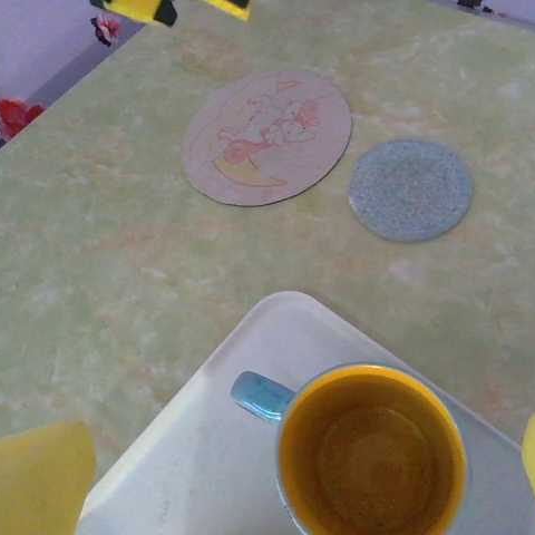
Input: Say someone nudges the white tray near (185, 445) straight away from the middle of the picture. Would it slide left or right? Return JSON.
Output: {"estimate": "left"}
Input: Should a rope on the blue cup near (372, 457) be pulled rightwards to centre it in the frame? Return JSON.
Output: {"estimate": "no"}
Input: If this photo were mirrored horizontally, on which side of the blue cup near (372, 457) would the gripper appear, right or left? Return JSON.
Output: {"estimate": "right"}
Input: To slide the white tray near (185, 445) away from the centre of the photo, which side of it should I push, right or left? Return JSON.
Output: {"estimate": "right"}
